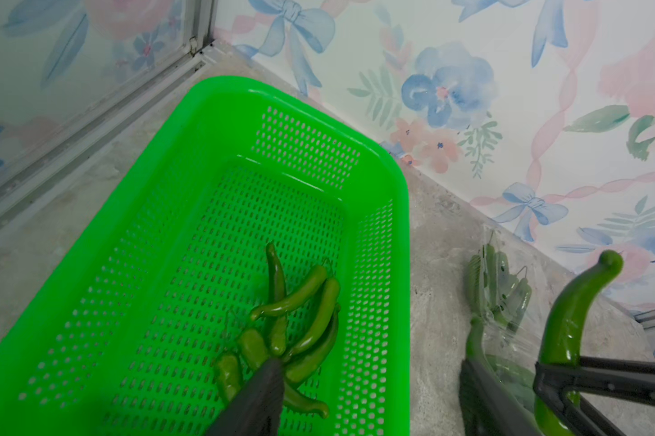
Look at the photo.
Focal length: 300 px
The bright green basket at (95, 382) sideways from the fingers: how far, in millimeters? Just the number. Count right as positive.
-211

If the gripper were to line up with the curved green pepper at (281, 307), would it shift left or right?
left

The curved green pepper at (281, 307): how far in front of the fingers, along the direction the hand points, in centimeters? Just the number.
15.9

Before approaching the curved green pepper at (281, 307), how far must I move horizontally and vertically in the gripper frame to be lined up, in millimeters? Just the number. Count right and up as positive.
-90, -138

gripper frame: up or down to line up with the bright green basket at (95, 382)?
down

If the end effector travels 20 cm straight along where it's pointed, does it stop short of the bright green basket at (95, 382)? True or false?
false

